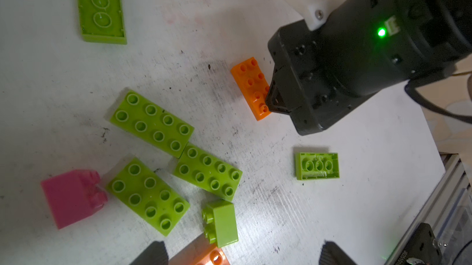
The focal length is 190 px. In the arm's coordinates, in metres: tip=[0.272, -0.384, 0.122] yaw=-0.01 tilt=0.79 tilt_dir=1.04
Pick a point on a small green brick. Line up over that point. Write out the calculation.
Small green brick: pixel (221, 222)
Spot straight below the gripper: (196, 218)
Gap right in the image ≈ 0.014 m
Gap up in the image ≈ 0.000 m
Image right, in the arm's axes = (cos(yaw), sin(yaw)) = (cos(-0.01), sin(-0.01)) = (1.000, -0.010)
Image up, in the arm's axes = (-sin(yaw), cos(yaw)) = (0.010, 1.000)
Move = gap right * image right + gap up * image up = 0.014 * (1.000, -0.010) + 0.000 * (0.010, 1.000) = (0.014, 0.000) m
Goal = tip + move = (0.272, -0.384) + (0.014, 0.000) = (0.286, -0.384) m
Length of the move = sqrt(0.014^2 + 0.000^2) = 0.014 m
Lined up to begin with (within 0.02 m)? 0.014 < 0.02, so yes
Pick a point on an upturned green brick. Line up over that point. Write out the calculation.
Upturned green brick: pixel (317, 166)
Spot straight below the gripper: (196, 218)
Gap right in the image ≈ 0.149 m
Gap up in the image ≈ 0.049 m
Image right, in the arm's axes = (cos(yaw), sin(yaw)) = (cos(-0.01), sin(-0.01)) = (1.000, -0.010)
Image up, in the arm's axes = (-sin(yaw), cos(yaw)) = (0.010, 1.000)
Move = gap right * image right + gap up * image up = 0.149 * (1.000, -0.010) + 0.049 * (0.010, 1.000) = (0.149, 0.048) m
Goal = tip + move = (0.272, -0.384) + (0.149, 0.048) = (0.421, -0.336) m
Length of the move = sqrt(0.149^2 + 0.048^2) = 0.157 m
Lined up to begin with (within 0.02 m)? 0.157 >= 0.02, so no
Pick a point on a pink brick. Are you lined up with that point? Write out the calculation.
Pink brick: pixel (73, 197)
Spot straight below the gripper: (196, 218)
Gap right in the image ≈ -0.087 m
Gap up in the image ≈ 0.022 m
Image right, in the arm's axes = (cos(yaw), sin(yaw)) = (cos(-0.01), sin(-0.01)) = (1.000, -0.010)
Image up, in the arm's axes = (-sin(yaw), cos(yaw)) = (0.010, 1.000)
Move = gap right * image right + gap up * image up = -0.087 * (1.000, -0.010) + 0.022 * (0.010, 1.000) = (-0.087, 0.023) m
Goal = tip + move = (0.272, -0.384) + (-0.087, 0.023) = (0.185, -0.361) m
Length of the move = sqrt((-0.087)^2 + 0.023^2) = 0.090 m
Lined up (within 0.02 m)? 0.090 >= 0.02, so no
